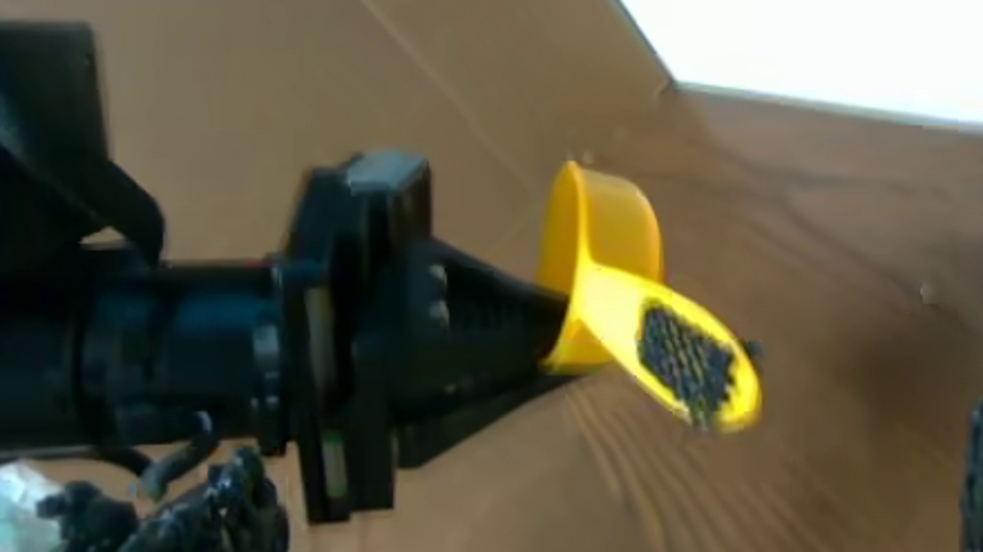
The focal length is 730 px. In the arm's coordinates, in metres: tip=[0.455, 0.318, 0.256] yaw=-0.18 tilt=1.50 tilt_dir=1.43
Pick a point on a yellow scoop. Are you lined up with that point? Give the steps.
Yellow scoop: pixel (637, 327)
Going straight down, the gripper lands: below the picture
Error right in the picture ≈ -0.004 m
Error up in the picture ≈ 0.067 m
Picture right, in the arm's axes = (cos(yaw), sin(yaw)) = (cos(-0.18), sin(-0.18)) = (0.984, -0.179)
Picture up, in the arm's axes = (-sin(yaw), cos(yaw)) = (0.179, 0.984)
Move = error right * picture right + error up * picture up = -0.004 * (0.984, -0.179) + 0.067 * (0.179, 0.984) = (0.008, 0.067) m
Target = tip + move = (0.455, 0.318) + (0.008, 0.067) = (0.463, 0.385) m
Length of the move = sqrt(0.008^2 + 0.067^2) = 0.067 m
Lined up (within 0.02 m)? 0.067 >= 0.02, so no
